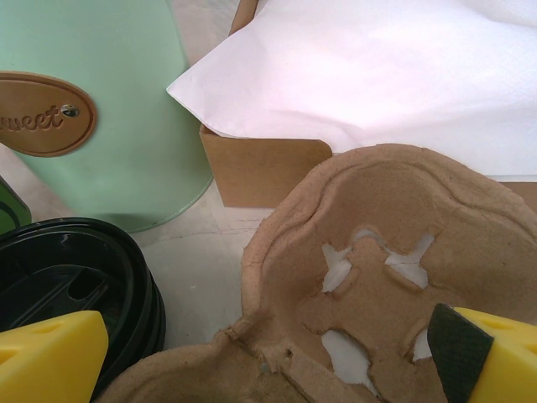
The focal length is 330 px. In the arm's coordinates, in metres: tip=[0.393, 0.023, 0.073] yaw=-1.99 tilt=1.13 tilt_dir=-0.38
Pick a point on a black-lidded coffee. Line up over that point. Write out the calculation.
Black-lidded coffee: pixel (75, 276)
Spot straight below the gripper: (274, 343)
Gap right in the picture ≈ -0.094 m
Gap up in the picture ≈ 0.038 m
Picture right, in the arm's axes = (cos(yaw), sin(yaw)) = (cos(-1.99), sin(-1.99)) = (-0.407, -0.913)
Picture up, in the arm's axes = (-sin(yaw), cos(yaw)) = (0.913, -0.407)
Move = gap right · picture right + gap up · picture up = -0.094 · (-0.407, -0.913) + 0.038 · (0.913, -0.407) = (0.073, 0.070) m
Goal = tip + move = (0.393, 0.023) + (0.073, 0.070) = (0.466, 0.093) m
Distance to move = √(0.073² + 0.070²) = 0.101 m
Lined up before moving (within 0.02 m)? 0.101 ≥ 0.02, so no
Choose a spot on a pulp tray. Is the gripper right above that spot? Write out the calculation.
Pulp tray: pixel (377, 252)
Spot straight below the gripper: (274, 343)
Gap right in the picture ≈ 0.050 m
Gap up in the picture ≈ 0.053 m
Picture right, in the arm's axes = (cos(yaw), sin(yaw)) = (cos(-1.99), sin(-1.99)) = (-0.407, -0.913)
Picture up, in the arm's axes = (-sin(yaw), cos(yaw)) = (0.913, -0.407)
Move = gap right · picture right + gap up · picture up = 0.050 · (-0.407, -0.913) + 0.053 · (0.913, -0.407) = (0.028, -0.067) m
Goal = tip + move = (0.393, 0.023) + (0.028, -0.067) = (0.421, -0.044) m
Distance to move = √(0.028² + (-0.067)²) = 0.073 m
Lined up (within 0.02 m)? 0.073 ≥ 0.02, so no
